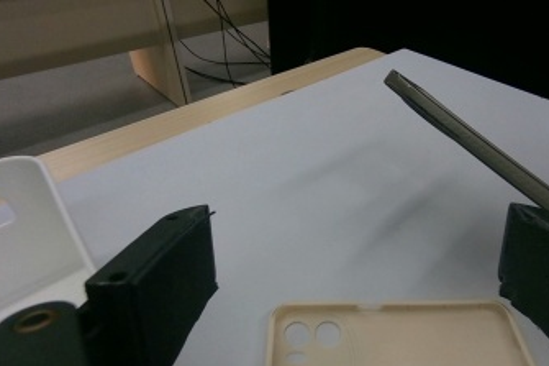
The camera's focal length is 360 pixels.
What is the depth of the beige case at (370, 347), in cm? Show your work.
Actual size ≈ 17.0 cm
Edge pixels: (267, 347), (525, 347)
Size in the image = 525 − 267 = 258 px
Distance = focal length × actual size / size in the image = 360 × 17.0 / 258 = 23.7 cm
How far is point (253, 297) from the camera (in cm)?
25.7
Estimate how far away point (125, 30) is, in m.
1.415
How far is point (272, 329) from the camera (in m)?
0.232
